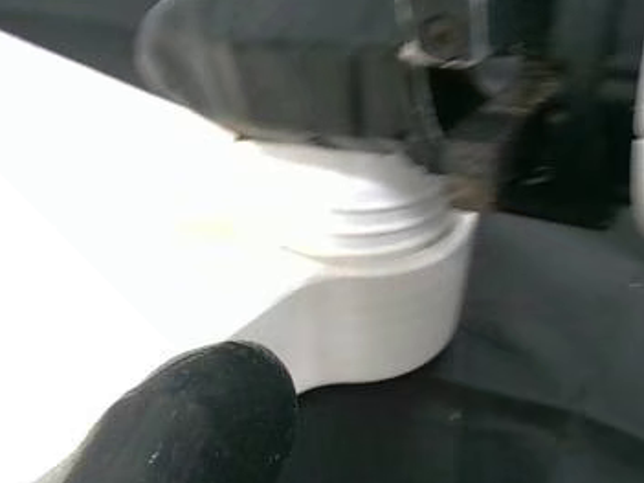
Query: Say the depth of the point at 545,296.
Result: From where the picture was taken, the point at 545,296 is about 20 cm away.
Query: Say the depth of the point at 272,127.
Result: From where the picture was taken, the point at 272,127 is about 13 cm away.
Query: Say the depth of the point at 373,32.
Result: From where the picture was taken, the point at 373,32 is about 10 cm away.
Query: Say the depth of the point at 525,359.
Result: From where the picture was taken, the point at 525,359 is about 18 cm away.
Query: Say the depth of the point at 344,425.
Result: From where the picture was taken, the point at 344,425 is about 17 cm away.
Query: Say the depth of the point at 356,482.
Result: From where the picture was taken, the point at 356,482 is about 16 cm away.
